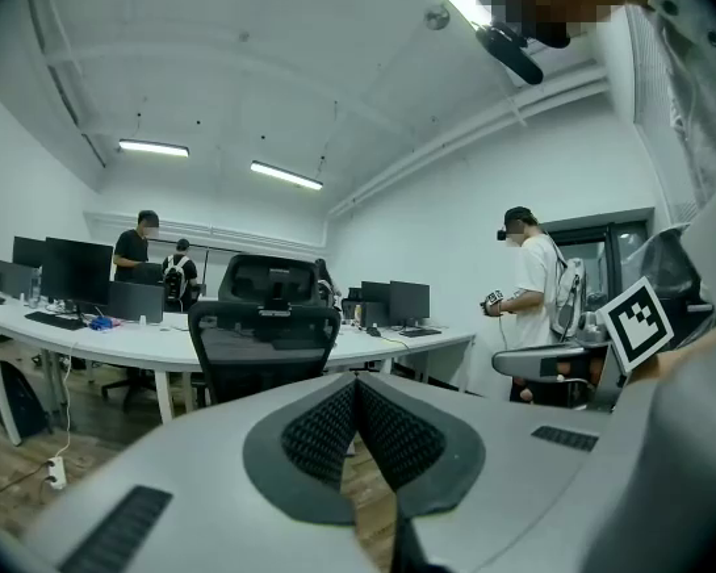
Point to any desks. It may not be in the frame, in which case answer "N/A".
(174, 347)
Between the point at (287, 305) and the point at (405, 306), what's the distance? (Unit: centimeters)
152
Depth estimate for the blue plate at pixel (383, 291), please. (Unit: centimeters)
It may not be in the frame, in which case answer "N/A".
N/A
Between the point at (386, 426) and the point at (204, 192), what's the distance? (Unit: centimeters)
479
